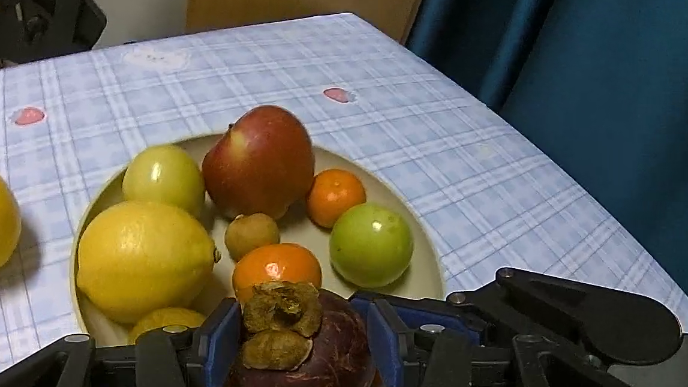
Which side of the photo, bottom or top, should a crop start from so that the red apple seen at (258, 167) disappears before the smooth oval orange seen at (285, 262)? top
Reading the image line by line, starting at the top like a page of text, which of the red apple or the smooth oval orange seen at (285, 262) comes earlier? the red apple
